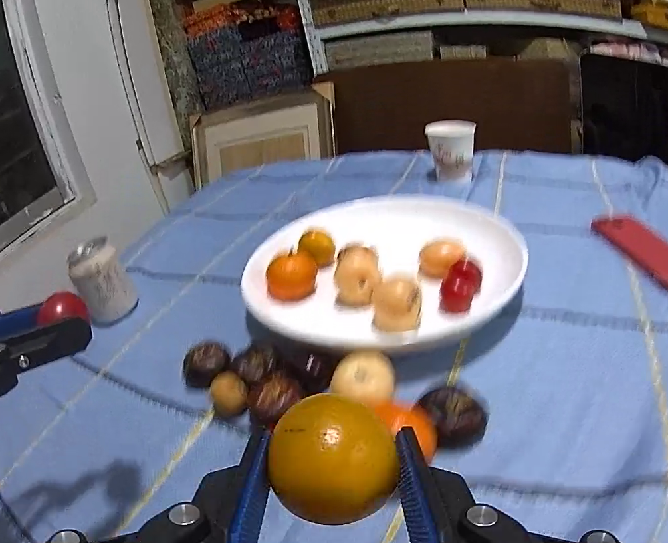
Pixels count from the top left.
**Question:** What depth does the camera see the spot at x=597, y=248 at?
**Answer:** The camera is 0.378m from the spot at x=597, y=248.

**Question:** the spot at x=125, y=418 further than 0.1m from cam
**Answer:** yes

**Question:** Depth-wise, the spot at x=354, y=147 or the spot at x=659, y=189: which comes first?
**Answer:** It looks like the spot at x=659, y=189 is nearer.

**Question:** What's the camera depth reading for the spot at x=168, y=466?
**Answer:** The depth is 0.243m.

**Question:** Find the depth of the spot at x=308, y=373.
**Answer:** About 0.273m from the camera.

